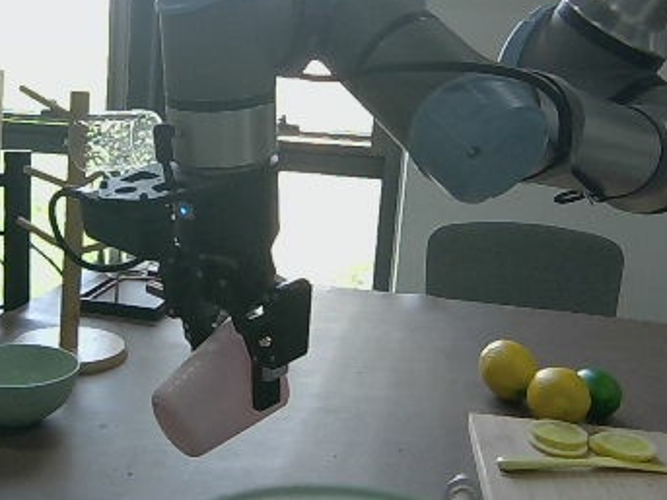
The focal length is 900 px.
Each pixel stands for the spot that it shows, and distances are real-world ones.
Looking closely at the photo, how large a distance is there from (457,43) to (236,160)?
164 mm

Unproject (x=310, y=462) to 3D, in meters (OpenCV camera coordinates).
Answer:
(-0.023, 0.202, 0.882)

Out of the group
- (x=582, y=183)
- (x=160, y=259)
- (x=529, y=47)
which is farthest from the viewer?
(x=529, y=47)

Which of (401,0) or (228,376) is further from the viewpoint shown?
(228,376)

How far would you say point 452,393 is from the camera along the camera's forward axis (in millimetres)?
1141

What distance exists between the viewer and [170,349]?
1.16 meters

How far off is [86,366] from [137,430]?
17.4cm

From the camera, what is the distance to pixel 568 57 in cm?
71.9

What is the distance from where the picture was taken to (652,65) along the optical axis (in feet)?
2.32

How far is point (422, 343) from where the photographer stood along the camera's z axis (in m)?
1.35

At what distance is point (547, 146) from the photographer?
60.1cm

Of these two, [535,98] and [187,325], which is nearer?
[535,98]

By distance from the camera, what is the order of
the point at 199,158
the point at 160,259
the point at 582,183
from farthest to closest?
1. the point at 582,183
2. the point at 160,259
3. the point at 199,158

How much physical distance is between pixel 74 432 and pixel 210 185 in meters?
0.40

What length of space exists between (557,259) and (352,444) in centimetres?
116.8

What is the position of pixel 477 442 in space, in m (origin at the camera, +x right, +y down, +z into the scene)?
(0.143, 0.193, 0.946)

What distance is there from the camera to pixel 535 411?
1.08 m

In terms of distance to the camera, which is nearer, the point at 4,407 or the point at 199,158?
the point at 199,158

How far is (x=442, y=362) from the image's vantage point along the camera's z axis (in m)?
1.26

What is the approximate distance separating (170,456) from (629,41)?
535 mm

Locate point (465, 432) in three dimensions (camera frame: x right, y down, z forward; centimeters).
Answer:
(14.2, 19.9, 102.1)

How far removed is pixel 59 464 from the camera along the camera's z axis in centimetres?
80.3

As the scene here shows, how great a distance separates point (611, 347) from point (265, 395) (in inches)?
37.74
